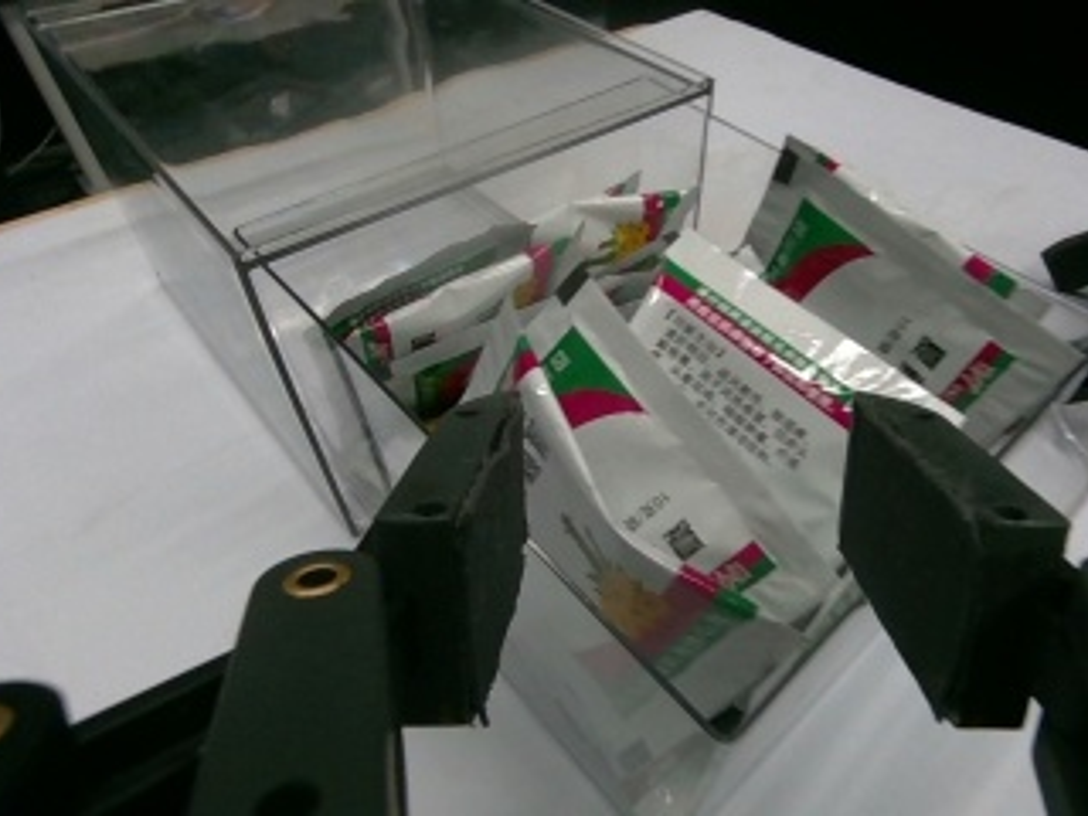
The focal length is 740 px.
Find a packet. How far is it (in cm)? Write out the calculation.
Position in the image: (858, 263)
Opposite edges: (765, 191), (1046, 406)
Size in pixels = √((1046 - 765)² + (406 - 191)²) = 354 px
True size ≈ 8.6 cm
Distance from the camera = focal length · true size / size in pixels = 740 · 8.6 / 354 = 18.0 cm
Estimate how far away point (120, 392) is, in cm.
28.6
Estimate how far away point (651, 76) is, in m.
0.24
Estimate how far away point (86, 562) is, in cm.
23.4
